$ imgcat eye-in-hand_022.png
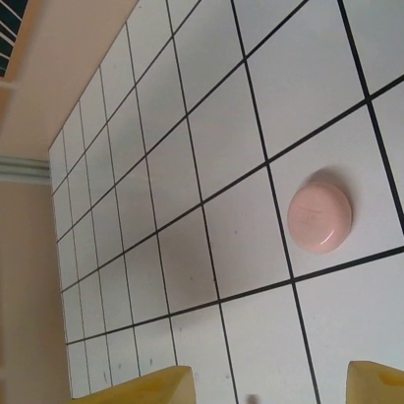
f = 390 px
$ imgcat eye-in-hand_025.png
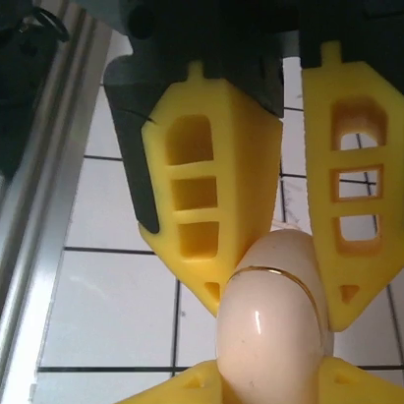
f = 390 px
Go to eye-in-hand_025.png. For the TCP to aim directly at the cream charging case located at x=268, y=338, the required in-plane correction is 0.0 cm to the left and 2.0 cm up.
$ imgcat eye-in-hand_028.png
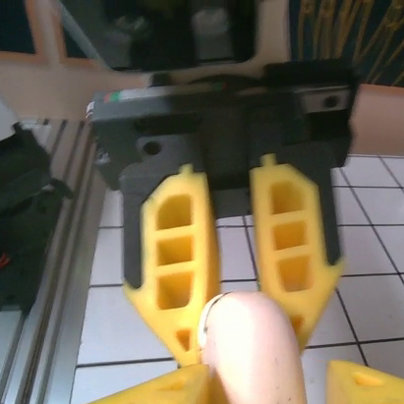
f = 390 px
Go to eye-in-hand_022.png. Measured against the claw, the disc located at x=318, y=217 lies right.
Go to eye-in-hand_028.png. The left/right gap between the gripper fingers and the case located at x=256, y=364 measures 0.3 cm to the left.
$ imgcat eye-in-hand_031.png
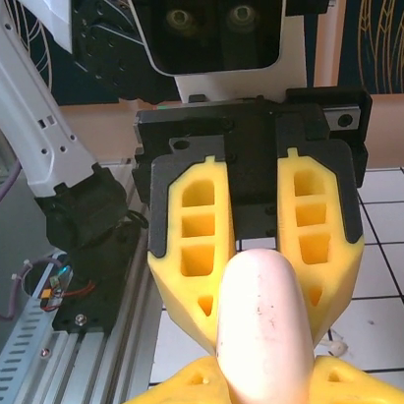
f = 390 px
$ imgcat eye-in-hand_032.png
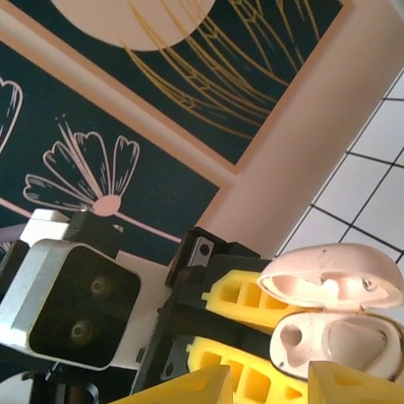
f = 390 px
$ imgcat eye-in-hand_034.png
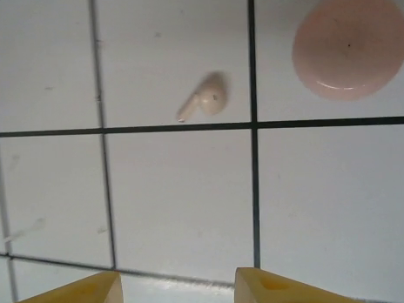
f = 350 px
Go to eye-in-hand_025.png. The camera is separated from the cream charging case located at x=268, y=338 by 7.8 cm.
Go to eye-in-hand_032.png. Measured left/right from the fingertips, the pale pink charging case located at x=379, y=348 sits 3.1 cm to the right.
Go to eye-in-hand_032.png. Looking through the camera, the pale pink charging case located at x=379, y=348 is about 10.9 cm away.
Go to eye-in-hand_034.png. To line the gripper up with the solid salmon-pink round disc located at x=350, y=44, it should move 8.0 cm to the right and 5.1 cm up.
